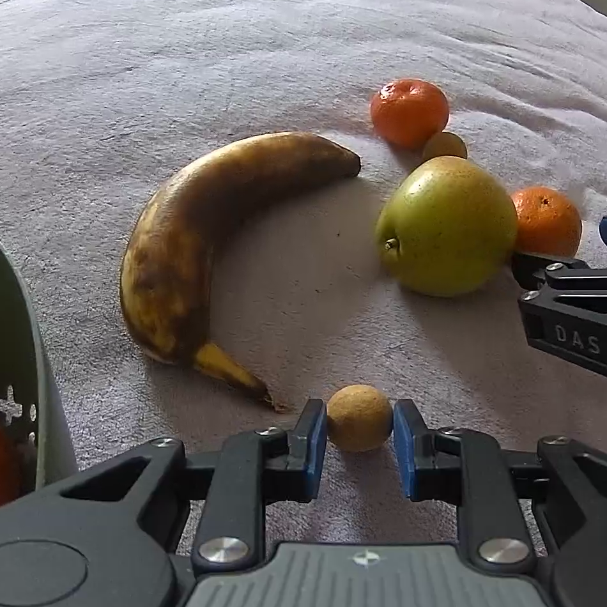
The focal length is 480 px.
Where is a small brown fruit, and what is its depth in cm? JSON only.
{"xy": [359, 417], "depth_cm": 14.8}
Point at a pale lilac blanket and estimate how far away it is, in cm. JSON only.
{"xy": [170, 31], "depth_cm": 33.6}
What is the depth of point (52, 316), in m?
0.176
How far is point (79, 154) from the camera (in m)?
0.233
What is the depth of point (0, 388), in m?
0.149
